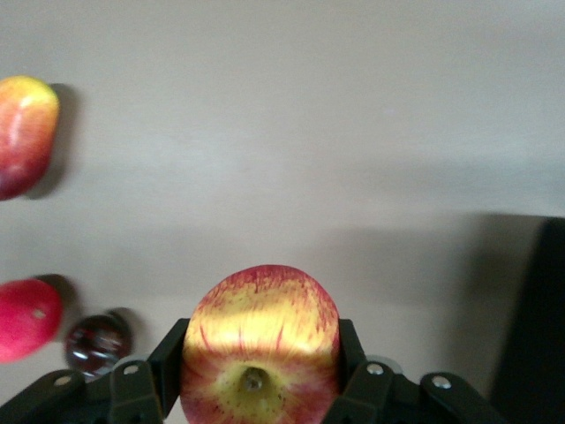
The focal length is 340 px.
Query: Camera-to-spot at <334, 294> range, in centimetres?
Result: 33.0 cm
Query: What's the depth to the small dark purple fruit, in centimetres?
Result: 31.2 cm
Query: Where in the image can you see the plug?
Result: not visible
